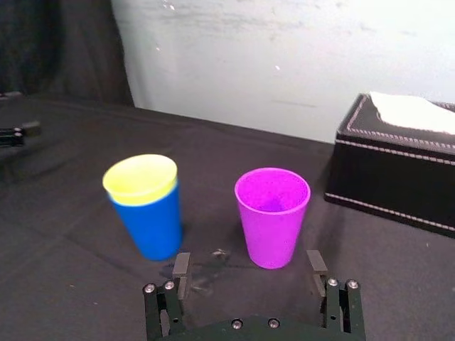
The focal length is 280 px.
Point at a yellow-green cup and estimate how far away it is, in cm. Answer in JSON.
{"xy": [140, 178], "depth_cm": 28.2}
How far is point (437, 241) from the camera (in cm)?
28.4
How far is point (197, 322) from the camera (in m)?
0.231
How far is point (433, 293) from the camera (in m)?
0.239
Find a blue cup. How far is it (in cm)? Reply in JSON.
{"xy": [153, 224], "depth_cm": 24.7}
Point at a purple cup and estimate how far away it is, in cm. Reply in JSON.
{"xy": [271, 214], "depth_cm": 21.6}
